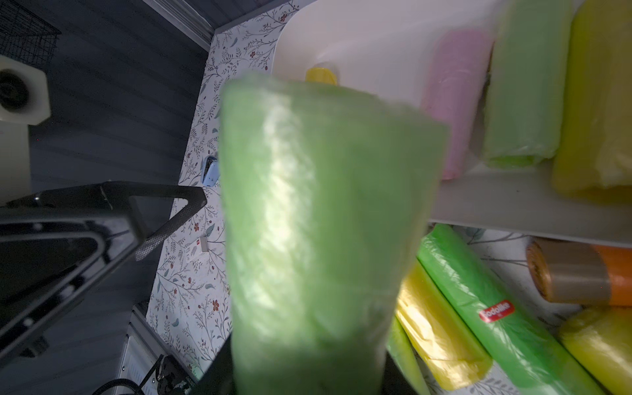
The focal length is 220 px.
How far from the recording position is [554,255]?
164 mm

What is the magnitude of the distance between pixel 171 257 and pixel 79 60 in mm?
423

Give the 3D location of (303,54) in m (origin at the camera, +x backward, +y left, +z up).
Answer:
(-0.343, 0.003, 0.202)

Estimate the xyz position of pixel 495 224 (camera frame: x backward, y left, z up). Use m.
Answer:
(-0.212, -0.181, -0.028)

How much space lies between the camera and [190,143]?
56.2cm

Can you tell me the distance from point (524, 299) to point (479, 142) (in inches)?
5.61

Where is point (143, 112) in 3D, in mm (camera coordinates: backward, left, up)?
(-545, 399, 186)

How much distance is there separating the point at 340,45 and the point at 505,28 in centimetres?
20.0

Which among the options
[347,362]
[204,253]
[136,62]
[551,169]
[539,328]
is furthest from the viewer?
[136,62]

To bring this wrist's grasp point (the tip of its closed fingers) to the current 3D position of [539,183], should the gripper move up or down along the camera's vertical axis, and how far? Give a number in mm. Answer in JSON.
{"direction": "up", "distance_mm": 59}

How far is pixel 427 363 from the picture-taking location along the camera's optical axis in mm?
195

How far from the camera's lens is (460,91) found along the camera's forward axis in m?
0.210

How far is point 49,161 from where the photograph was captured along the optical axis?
0.432 metres

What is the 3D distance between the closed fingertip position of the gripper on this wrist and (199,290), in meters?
0.432

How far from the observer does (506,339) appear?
170mm

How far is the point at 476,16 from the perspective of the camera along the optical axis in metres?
0.252

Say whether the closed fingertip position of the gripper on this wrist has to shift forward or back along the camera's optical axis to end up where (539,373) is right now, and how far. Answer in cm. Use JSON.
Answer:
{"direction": "forward", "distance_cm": 6.3}

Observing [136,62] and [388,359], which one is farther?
[136,62]

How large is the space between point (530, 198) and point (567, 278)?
0.072m

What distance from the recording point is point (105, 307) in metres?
0.539

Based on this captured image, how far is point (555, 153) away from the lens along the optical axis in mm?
181

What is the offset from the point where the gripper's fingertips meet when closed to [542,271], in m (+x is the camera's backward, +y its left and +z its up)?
(-0.074, -0.181, -0.005)

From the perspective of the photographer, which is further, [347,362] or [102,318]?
[102,318]

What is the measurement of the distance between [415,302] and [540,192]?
0.146 metres

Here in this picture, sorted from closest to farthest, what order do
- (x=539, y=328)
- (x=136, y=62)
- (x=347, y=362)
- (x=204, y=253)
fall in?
(x=347, y=362)
(x=539, y=328)
(x=204, y=253)
(x=136, y=62)

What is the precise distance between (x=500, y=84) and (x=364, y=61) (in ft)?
0.585

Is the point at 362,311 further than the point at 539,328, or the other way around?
the point at 539,328
